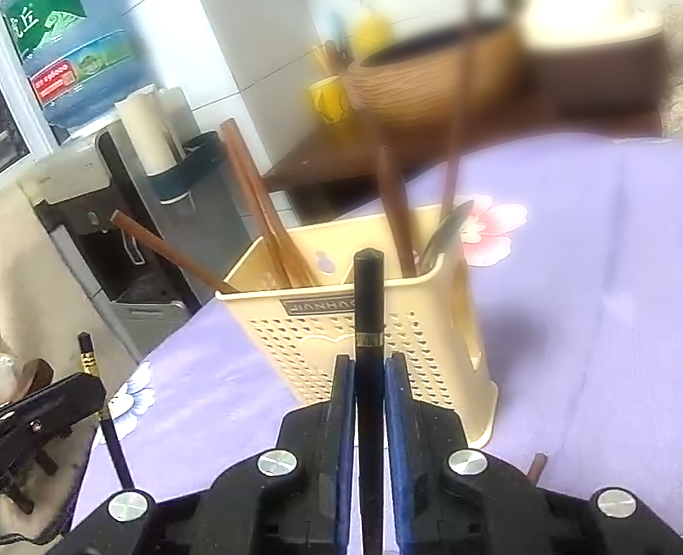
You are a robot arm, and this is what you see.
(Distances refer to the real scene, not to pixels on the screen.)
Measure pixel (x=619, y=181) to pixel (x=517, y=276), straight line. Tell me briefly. Pixel (x=619, y=181) and pixel (x=517, y=276) are 18.2 cm apart.
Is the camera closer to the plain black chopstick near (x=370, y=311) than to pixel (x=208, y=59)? yes
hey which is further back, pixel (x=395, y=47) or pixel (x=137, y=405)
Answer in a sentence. As for pixel (x=395, y=47) and pixel (x=137, y=405), the farther away is pixel (x=395, y=47).
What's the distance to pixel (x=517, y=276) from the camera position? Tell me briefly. Looking through the camera, pixel (x=517, y=276) is about 43.3 cm away.
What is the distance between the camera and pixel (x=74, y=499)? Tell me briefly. Along the camera's viewing axis, pixel (x=74, y=499) is 59.8 cm out.
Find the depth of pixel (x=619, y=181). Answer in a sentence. As far as I can tell, pixel (x=619, y=181) is 46.9 cm from the camera.
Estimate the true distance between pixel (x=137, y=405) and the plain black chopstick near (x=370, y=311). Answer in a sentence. Pixel (x=137, y=405) and the plain black chopstick near (x=370, y=311) sit about 46.6 cm from each other.
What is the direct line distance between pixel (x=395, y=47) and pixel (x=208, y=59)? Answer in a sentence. A straight line from pixel (x=395, y=47) to pixel (x=208, y=59) would be 42.8 cm long.
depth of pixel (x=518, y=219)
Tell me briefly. The image puts pixel (x=518, y=219) at a depth of 50.3 cm.
